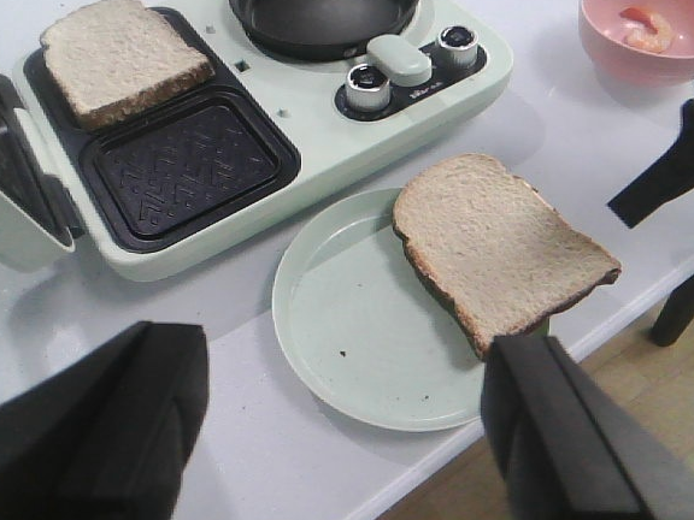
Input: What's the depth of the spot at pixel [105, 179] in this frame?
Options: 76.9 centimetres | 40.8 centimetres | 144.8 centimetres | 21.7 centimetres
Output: 40.8 centimetres
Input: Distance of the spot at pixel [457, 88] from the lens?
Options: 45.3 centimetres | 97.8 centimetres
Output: 45.3 centimetres
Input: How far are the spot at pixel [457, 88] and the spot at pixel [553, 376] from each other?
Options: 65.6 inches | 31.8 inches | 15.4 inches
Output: 15.4 inches
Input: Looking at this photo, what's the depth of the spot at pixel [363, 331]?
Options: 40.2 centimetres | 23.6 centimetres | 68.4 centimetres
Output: 40.2 centimetres
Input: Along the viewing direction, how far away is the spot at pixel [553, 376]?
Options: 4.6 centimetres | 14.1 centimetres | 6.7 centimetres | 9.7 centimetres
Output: 9.7 centimetres
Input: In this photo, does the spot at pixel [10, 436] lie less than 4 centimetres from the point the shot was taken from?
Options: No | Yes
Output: No
